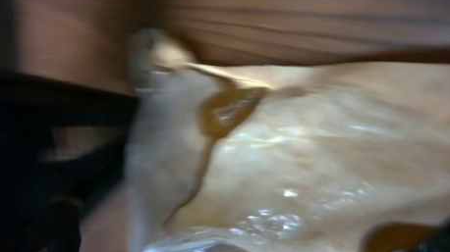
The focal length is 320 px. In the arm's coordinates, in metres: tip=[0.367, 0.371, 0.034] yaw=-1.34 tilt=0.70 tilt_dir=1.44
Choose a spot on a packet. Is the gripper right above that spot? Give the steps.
Packet: at (330, 151)
Where the gripper would land: (296, 183)
Offset right in the image ≈ 0.011 m
Offset up in the image ≈ 0.015 m
Image right, in the arm's axes = (cos(yaw), sin(yaw)) = (cos(-1.34), sin(-1.34)) = (0.229, -0.973)
Image up, in the arm's axes = (-sin(yaw), cos(yaw)) = (0.973, 0.229)
Move = offset right × image right + offset up × image up = 0.011 × (0.229, -0.973) + 0.015 × (0.973, 0.229) = (0.017, -0.007) m
Target = tip + move = (0.367, 0.371) + (0.017, -0.007) = (0.384, 0.364) m
Length of the move = √(0.017² + (-0.007)²) = 0.018 m
Lined up (within 0.02 m)? 0.018 < 0.02, so yes
